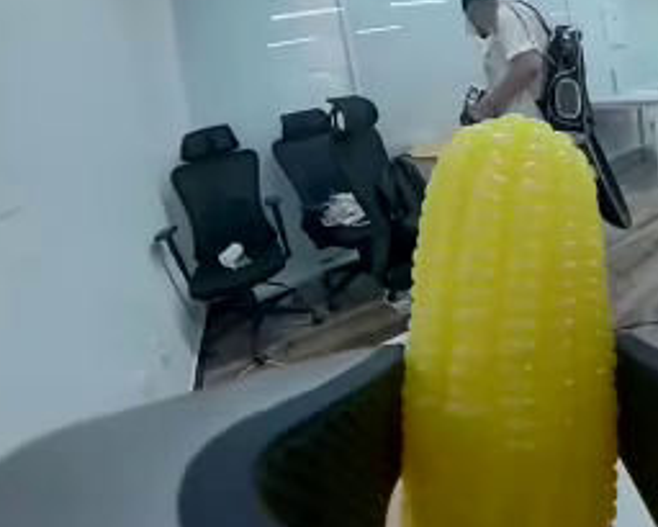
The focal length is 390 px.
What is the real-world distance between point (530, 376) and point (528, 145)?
60mm

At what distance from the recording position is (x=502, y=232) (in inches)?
3.57

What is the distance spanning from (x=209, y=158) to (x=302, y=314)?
3.458 feet

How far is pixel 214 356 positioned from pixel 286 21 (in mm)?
2024

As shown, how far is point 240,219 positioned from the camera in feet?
7.983

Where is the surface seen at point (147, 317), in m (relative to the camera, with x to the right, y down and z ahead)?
(-0.755, 0.238, 1.746)

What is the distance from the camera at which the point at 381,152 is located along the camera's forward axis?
1.716 meters

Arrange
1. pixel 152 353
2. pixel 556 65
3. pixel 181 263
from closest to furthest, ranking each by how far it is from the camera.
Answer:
pixel 556 65
pixel 152 353
pixel 181 263

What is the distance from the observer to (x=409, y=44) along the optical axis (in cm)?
247.0

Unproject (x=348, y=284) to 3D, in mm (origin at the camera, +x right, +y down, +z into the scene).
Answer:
(116, 130, 2558)

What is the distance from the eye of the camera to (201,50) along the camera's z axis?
2279mm

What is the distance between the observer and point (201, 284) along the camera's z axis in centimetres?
218.2

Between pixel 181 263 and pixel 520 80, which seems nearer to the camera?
pixel 520 80

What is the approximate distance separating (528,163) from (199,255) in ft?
8.089

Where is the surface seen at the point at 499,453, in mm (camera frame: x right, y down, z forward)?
(37, 48, 87)

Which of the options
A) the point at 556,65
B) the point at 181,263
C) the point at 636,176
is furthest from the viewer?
the point at 636,176

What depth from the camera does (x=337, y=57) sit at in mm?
2446

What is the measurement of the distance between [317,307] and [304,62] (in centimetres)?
154.2

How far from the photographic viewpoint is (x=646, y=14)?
2.620 metres

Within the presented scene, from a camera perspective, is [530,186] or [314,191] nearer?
[530,186]

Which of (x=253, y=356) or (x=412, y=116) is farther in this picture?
(x=412, y=116)

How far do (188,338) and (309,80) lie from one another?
1.677 meters

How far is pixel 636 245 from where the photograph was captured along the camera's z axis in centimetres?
174.7
